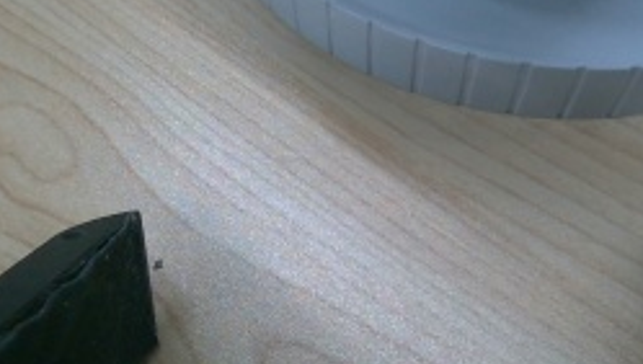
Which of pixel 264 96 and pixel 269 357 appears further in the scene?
pixel 264 96

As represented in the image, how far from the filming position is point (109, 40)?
0.131 metres

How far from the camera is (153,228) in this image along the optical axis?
0.107m

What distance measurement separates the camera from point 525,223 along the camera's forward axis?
101mm

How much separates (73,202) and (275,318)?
4.6 centimetres

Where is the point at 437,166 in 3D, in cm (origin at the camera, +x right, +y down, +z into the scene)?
(2.3, -0.3, 10.8)

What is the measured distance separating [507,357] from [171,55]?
0.305 feet

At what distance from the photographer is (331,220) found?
0.105 metres

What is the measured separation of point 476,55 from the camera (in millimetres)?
102

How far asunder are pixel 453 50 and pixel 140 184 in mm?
65

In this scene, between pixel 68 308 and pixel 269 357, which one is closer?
pixel 68 308

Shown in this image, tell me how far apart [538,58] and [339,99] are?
4.0 centimetres

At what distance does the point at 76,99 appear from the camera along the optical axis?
12.3 cm

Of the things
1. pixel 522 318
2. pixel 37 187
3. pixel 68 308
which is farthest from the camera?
pixel 37 187

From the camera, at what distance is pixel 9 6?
0.139 meters

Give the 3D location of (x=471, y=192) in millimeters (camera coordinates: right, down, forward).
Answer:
(29, 2, 105)

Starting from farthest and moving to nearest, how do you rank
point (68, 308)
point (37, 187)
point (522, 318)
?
point (37, 187) > point (522, 318) > point (68, 308)

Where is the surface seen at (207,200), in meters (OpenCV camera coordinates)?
(-0.021, 0.004, 0.109)

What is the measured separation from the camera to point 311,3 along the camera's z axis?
11.6cm

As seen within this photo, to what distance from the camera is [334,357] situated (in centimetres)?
9.3

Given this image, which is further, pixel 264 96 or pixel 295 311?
pixel 264 96

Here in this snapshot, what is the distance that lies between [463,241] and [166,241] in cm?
5.4
